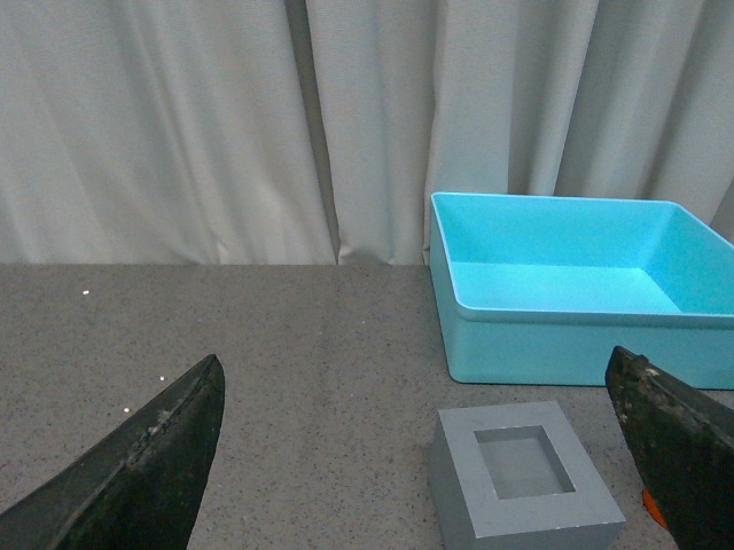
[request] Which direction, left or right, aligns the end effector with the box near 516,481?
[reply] right
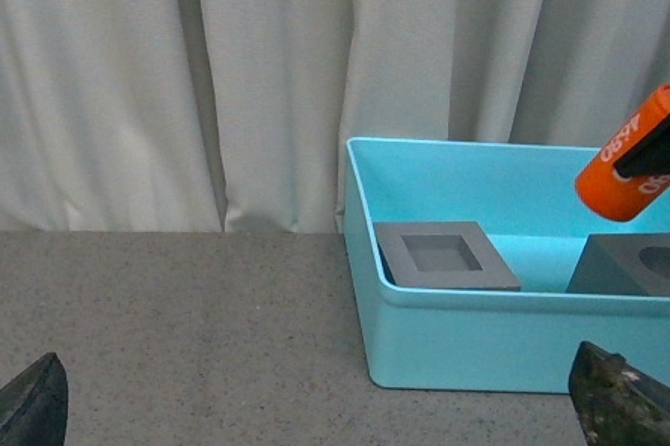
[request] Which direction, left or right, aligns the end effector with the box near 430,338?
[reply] right
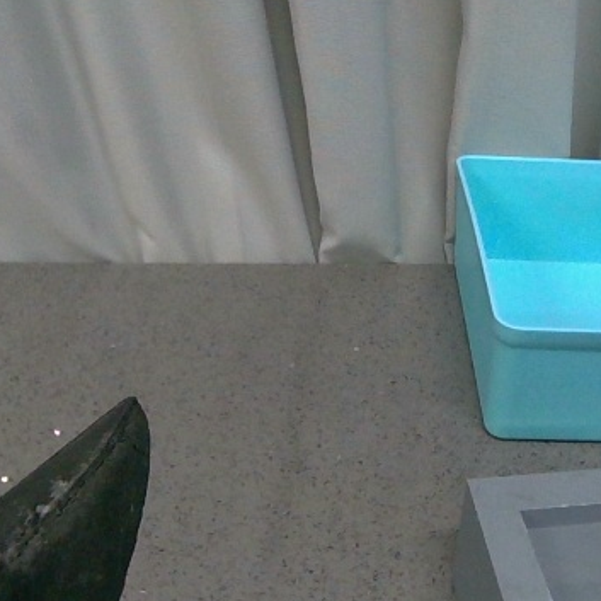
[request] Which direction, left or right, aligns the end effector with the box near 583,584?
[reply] right
